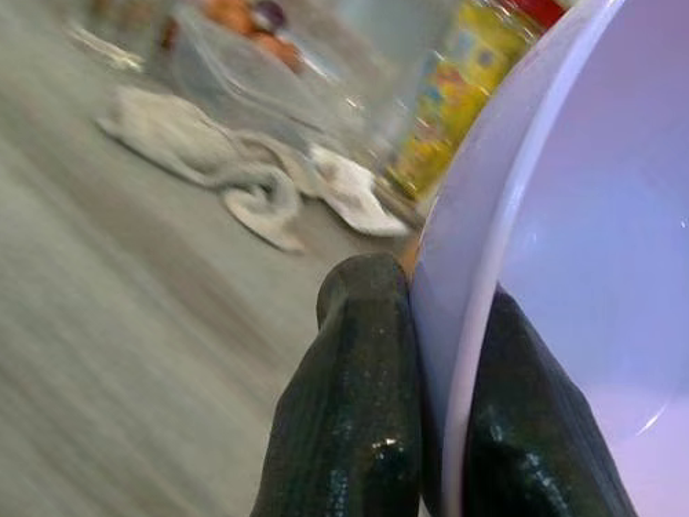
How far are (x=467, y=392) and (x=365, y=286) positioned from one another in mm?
21

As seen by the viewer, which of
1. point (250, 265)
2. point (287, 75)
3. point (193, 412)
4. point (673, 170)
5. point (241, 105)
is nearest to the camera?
point (673, 170)

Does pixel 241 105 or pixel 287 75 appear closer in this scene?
pixel 241 105

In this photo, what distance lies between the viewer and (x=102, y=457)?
7.54 inches

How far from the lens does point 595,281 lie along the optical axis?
0.395 ft

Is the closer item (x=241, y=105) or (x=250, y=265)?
(x=250, y=265)

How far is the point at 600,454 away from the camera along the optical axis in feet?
0.187

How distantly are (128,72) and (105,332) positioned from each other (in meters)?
0.290

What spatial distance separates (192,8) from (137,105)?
122 mm

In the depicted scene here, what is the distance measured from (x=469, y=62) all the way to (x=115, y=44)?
323 millimetres

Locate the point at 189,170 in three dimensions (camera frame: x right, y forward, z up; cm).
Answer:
(-9.9, 36.7, 5.7)

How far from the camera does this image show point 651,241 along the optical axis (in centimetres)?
12.3

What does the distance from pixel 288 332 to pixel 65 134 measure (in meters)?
0.178

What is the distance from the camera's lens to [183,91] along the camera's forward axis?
1.568 ft

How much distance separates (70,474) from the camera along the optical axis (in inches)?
7.14

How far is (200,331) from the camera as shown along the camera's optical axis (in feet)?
0.877

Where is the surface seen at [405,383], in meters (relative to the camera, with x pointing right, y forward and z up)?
(0.007, 0.060, -0.014)

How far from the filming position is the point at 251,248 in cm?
35.2

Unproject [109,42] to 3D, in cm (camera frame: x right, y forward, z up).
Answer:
(-18.5, 45.2, 17.1)

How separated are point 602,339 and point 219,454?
15.2 cm

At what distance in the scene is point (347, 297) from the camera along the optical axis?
0.072 metres

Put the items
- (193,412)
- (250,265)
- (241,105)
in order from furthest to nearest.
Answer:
(241,105)
(250,265)
(193,412)

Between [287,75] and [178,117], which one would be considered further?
[287,75]
